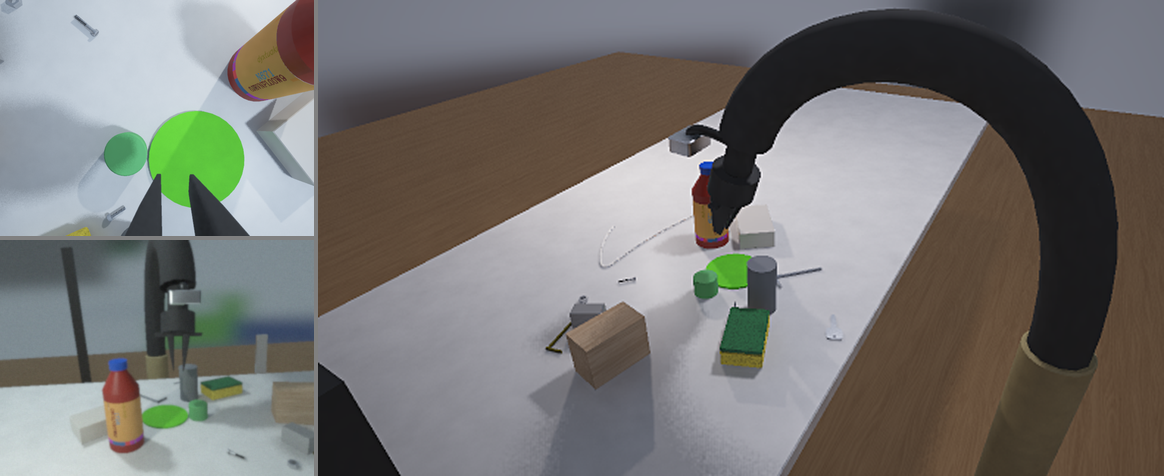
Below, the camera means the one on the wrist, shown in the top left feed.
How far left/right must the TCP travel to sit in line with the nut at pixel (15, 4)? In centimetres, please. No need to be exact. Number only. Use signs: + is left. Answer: +16
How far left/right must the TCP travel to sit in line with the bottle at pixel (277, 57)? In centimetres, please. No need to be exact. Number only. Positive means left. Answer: -7
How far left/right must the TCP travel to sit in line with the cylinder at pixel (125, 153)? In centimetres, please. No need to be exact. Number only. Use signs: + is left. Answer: +4
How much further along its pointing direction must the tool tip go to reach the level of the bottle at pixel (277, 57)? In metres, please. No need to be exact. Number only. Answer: 0.04
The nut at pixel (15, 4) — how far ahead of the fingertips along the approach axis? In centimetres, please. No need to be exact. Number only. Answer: 13
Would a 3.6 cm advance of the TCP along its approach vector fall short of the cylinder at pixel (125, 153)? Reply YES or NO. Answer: YES
